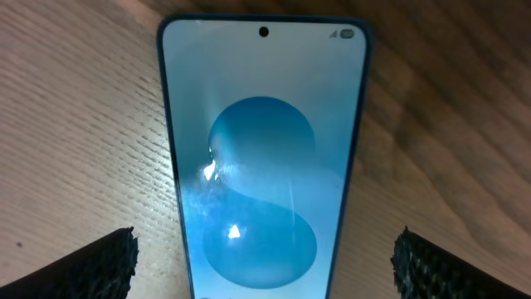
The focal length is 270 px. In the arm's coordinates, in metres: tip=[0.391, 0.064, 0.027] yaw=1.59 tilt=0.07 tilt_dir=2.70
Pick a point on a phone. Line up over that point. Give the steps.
Phone: pixel (261, 158)
Going straight down, the gripper lands at: (263, 202)
Gap right in the picture ≈ -0.001 m
Gap up in the picture ≈ 0.021 m
Picture right, in the arm's axes = (cos(yaw), sin(yaw)) = (cos(1.59), sin(1.59)) = (-0.019, 1.000)
Picture up, in the arm's axes = (-sin(yaw), cos(yaw)) = (-1.000, -0.019)
Move = gap right · picture right + gap up · picture up = -0.001 · (-0.019, 1.000) + 0.021 · (-1.000, -0.019) = (-0.021, -0.001) m
Target = tip + move = (0.391, 0.064) + (-0.021, -0.001) = (0.370, 0.063) m
Distance to move = √((-0.021)² + (-0.001)²) = 0.021 m
Lined up already (within 0.02 m)? 0.021 ≥ 0.02, so no
